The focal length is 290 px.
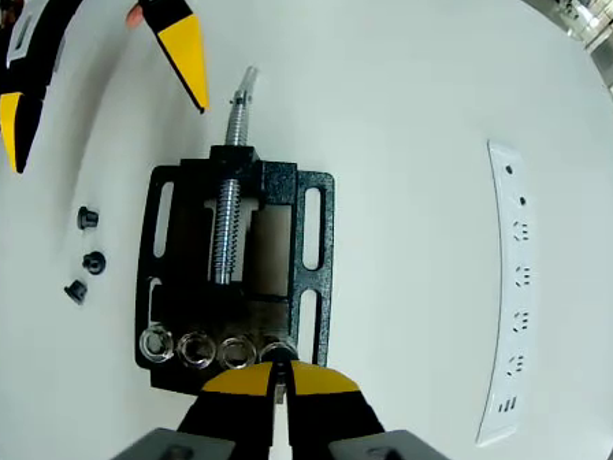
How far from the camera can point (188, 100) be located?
0.216 metres

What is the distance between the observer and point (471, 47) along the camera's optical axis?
269 mm

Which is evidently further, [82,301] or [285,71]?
[285,71]

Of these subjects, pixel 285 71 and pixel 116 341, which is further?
pixel 285 71

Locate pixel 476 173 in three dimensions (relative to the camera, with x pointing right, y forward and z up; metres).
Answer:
(0.159, 0.231, 0.051)

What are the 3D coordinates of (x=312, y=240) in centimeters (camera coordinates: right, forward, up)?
(0.4, 20.3, -0.7)

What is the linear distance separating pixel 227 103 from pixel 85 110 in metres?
0.152

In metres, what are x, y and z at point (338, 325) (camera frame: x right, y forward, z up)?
(0.023, 0.196, -0.067)

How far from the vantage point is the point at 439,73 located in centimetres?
25.0

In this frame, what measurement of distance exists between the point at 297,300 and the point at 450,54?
31.3 centimetres

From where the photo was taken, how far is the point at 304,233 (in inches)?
7.98

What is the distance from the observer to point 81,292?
0.171 metres

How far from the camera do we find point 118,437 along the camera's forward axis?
0.515ft

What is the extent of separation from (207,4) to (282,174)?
0.803 feet

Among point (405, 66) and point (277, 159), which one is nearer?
point (277, 159)

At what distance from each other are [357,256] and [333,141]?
9.1 cm

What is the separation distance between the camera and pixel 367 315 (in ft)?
0.652

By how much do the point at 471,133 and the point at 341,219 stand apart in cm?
16.4

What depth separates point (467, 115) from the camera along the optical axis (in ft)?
0.797

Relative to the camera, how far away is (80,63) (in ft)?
0.704

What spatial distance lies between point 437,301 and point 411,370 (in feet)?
0.185
